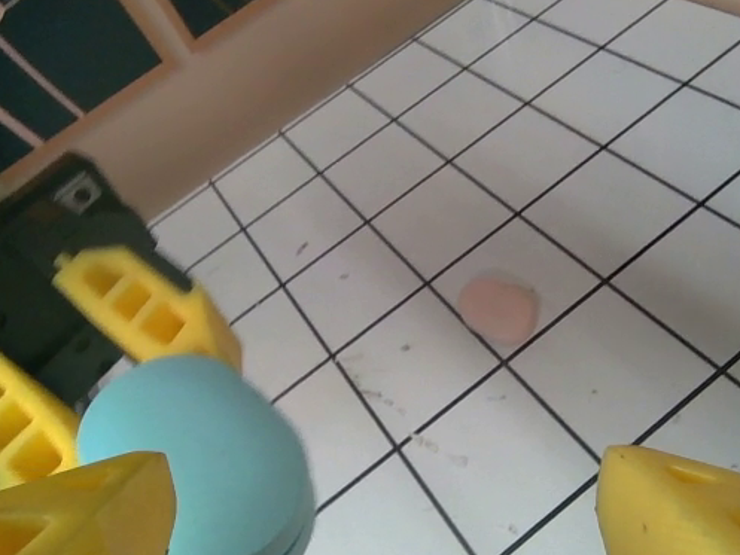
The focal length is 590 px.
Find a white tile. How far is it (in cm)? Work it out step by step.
Position in the image: (483, 457)
Opposite edges: (453, 409), (542, 517)
Span in pixels = sqrt((542 - 453)^2 + (517 - 409)^2) = 140 px
True span: about 9.2 cm
Distance = focal length * true span / span in pixels = 590 * 9.2 / 140 = 38.8 cm
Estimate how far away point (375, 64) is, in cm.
71.1
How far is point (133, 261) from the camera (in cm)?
16.7
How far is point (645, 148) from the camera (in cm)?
50.4
